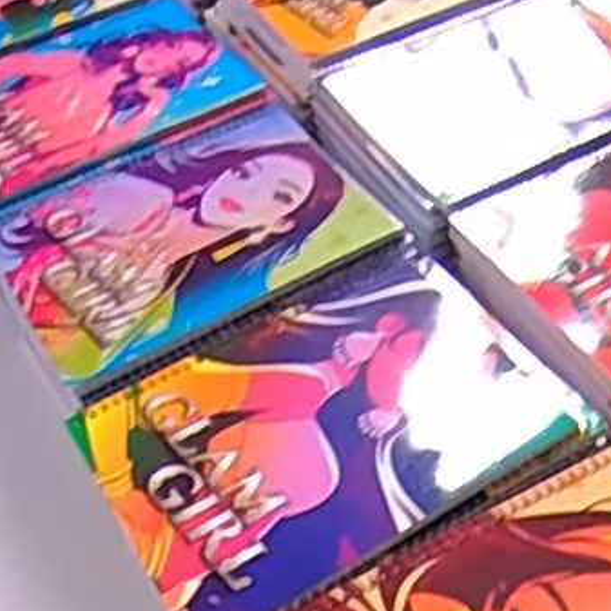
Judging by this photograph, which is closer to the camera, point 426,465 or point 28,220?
point 426,465

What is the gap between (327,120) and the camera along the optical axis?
27.66 inches

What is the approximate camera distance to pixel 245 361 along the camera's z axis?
1.792 ft

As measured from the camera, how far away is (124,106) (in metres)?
0.687

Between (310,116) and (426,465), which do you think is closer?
(426,465)

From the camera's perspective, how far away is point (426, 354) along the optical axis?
54.1 cm

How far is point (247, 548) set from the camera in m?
0.470

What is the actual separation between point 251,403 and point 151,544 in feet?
0.268

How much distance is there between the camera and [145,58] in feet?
2.372

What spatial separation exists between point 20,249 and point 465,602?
32.1 cm

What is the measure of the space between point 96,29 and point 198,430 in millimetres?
359

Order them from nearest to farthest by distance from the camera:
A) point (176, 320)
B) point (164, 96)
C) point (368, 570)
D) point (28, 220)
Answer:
1. point (368, 570)
2. point (176, 320)
3. point (28, 220)
4. point (164, 96)

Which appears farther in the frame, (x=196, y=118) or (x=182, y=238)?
(x=196, y=118)

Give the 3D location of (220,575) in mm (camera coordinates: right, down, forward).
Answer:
(-35, 113, 462)

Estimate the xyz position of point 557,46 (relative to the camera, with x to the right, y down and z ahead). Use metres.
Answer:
(0.174, -0.179, 0.725)

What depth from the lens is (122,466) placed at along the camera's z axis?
0.507 m

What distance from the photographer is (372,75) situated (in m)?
0.709

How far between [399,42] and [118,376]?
1.053ft

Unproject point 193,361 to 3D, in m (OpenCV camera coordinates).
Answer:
(-0.056, 0.028, 0.544)

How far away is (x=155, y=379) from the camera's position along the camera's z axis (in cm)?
53.8

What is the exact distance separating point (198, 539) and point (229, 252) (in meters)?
0.178

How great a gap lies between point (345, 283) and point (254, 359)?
6.5cm

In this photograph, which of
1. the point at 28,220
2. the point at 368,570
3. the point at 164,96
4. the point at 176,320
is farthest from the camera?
the point at 164,96
